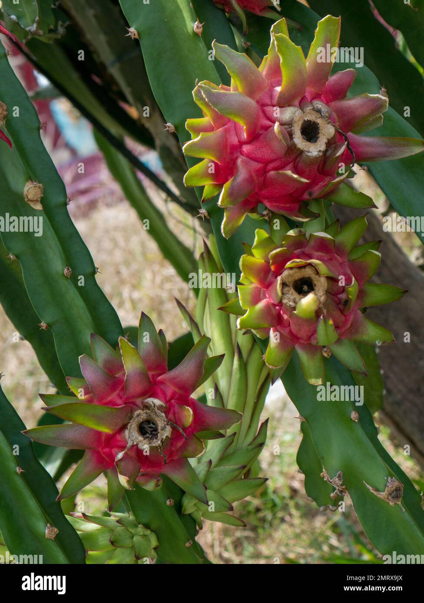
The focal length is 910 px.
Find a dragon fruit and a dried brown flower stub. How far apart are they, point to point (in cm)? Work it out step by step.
Dragon fruit: pixel (135, 415), depth ≈ 55.0 cm
Dried brown flower stub: pixel (390, 492), depth ≈ 56.3 cm
Difference in the image plane ≈ 16.4 cm
Depth difference = 56.3 - 55.0 = 1.3 cm
Total distance = √(difference in the image plane² + depth difference²) = √(16.4² + 1.3²) = 16.5 cm
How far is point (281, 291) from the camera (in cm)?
53.6
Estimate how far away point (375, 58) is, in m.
0.720
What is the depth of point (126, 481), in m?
0.542
